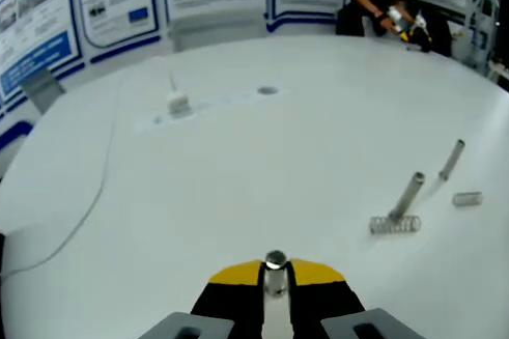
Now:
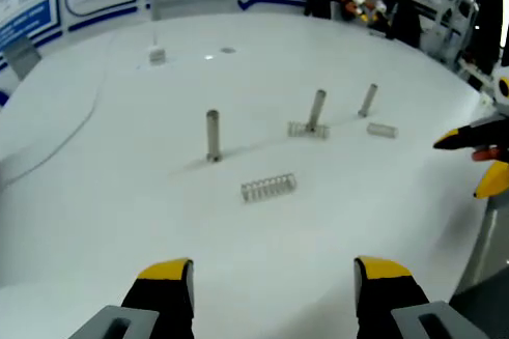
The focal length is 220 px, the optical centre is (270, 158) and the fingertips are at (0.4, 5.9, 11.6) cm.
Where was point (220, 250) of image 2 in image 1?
out of view
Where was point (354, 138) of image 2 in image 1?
[442, 219]
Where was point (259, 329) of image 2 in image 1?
out of view
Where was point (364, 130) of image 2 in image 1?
[449, 203]
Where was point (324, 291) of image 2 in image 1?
out of view
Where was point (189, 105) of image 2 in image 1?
[228, 174]
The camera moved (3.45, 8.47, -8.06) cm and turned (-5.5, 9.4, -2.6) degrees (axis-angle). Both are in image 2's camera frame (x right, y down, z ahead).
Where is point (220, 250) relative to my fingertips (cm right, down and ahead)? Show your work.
In image 1: out of view, so can't triangulate
Estimated depth ≈ 16.3 cm
Right of the camera ≈ -4.0 cm
Down from the camera ≈ 7.4 cm
Offset = (right, down, depth) − fingertips = (-4.0, 7.4, 16.3) − (0.4, 5.9, 11.6) = (-4.4, 1.5, 4.7) cm
Between the fingers? no
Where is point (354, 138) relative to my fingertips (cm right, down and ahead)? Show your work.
In image 1: (442, 219)
Lens distortion: too large to triangulate
Estimated depth ≈ 29.2 cm
Right of the camera ≈ 11.8 cm
Down from the camera ≈ -2.8 cm
Offset = (right, down, depth) − fingertips = (11.8, -2.8, 29.2) − (0.4, 5.9, 11.6) = (11.4, -8.7, 17.6) cm
Between the fingers? no
